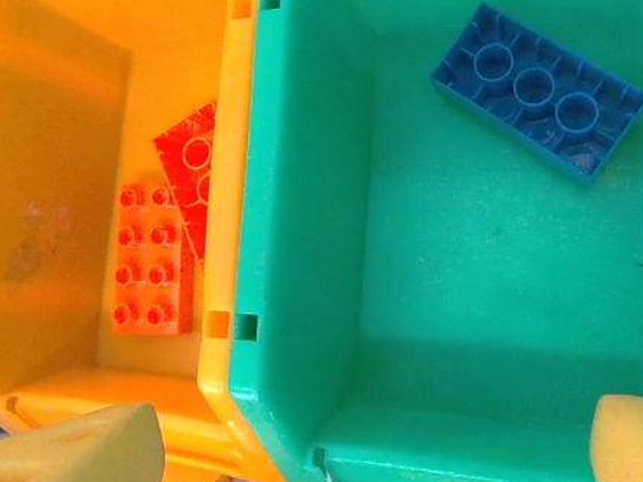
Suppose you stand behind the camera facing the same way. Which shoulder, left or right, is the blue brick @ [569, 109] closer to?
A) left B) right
B
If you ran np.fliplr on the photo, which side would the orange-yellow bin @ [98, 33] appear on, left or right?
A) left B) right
B
